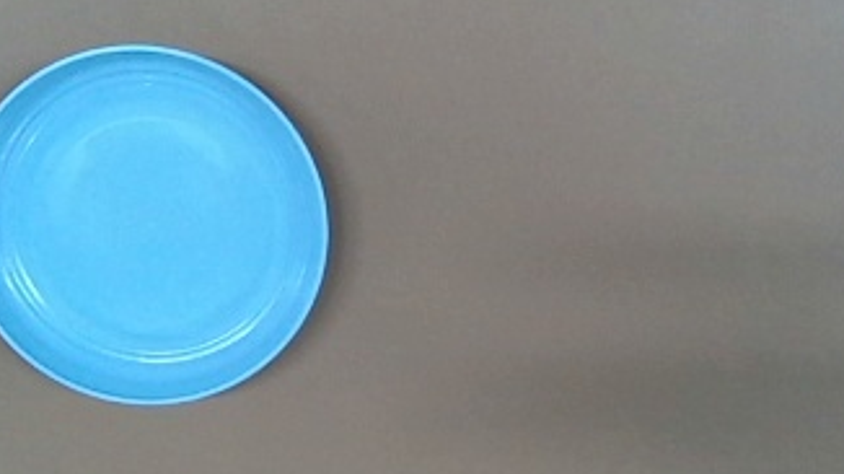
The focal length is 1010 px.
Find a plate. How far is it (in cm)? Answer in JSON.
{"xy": [141, 192], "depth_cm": 55.2}
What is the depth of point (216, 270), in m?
0.56
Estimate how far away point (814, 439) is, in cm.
60.9
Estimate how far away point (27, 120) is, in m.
0.53
